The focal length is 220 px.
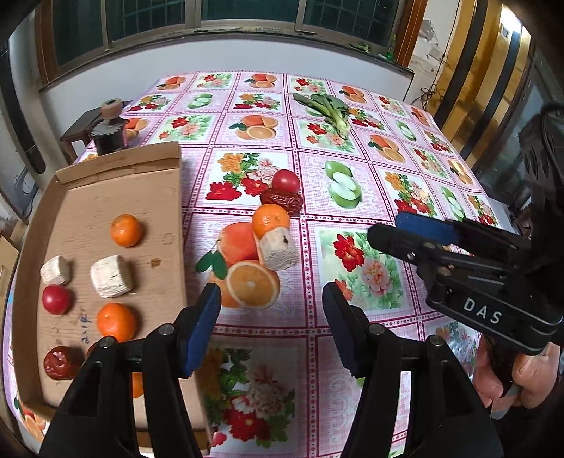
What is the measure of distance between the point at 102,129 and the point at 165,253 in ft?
0.76

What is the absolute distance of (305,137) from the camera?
1.078 ft

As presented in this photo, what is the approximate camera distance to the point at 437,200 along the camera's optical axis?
29.1 centimetres

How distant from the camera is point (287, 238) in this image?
0.601ft

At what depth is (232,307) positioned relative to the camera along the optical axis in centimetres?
17.3

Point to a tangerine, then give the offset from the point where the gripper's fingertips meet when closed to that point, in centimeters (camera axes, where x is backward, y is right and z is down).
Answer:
(270,220), offset (-6.5, -0.1, -4.4)

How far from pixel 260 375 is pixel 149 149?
10.59 inches

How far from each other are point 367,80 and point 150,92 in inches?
48.71

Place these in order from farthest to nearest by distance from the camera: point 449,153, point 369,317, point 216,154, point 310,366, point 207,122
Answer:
1. point 449,153
2. point 207,122
3. point 216,154
4. point 369,317
5. point 310,366

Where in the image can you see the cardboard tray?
[147, 190]

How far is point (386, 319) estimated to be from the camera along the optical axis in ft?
0.58

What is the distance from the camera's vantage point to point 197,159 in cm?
27.6

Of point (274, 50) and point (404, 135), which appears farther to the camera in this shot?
point (274, 50)

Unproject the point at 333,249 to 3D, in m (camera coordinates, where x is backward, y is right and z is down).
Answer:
(-0.218, 0.064, 0.018)

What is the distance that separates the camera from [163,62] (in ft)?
2.91

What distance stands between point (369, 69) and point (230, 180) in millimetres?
1325

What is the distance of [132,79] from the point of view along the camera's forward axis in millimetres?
926

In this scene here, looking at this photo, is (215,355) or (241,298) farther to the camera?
(241,298)

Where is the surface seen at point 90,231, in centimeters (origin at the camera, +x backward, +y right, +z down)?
(-18.5, -20.7, 0.1)
